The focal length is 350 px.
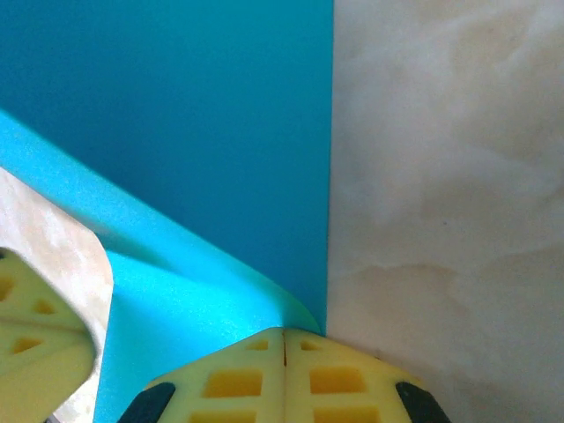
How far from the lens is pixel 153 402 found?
0.191ft

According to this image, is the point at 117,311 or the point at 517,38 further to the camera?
the point at 117,311

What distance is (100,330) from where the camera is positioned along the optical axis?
0.572ft

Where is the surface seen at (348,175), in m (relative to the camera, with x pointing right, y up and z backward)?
(0.013, 0.008, -0.068)

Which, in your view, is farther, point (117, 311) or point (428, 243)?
point (117, 311)

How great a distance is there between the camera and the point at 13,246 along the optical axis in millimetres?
220

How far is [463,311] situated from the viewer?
2.47 inches

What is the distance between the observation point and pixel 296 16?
0.064 m

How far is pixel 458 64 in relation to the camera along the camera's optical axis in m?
0.052

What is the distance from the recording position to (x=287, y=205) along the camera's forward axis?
0.079m

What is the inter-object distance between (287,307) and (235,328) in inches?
1.01

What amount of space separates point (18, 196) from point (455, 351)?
216 millimetres

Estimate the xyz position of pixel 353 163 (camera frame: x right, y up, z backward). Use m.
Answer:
(0.014, 0.010, -0.067)

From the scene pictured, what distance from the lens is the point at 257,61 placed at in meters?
0.070

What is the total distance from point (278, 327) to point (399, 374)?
0.033 metres

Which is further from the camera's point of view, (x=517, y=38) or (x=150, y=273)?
(x=150, y=273)

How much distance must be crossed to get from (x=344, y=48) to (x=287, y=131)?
0.064 feet

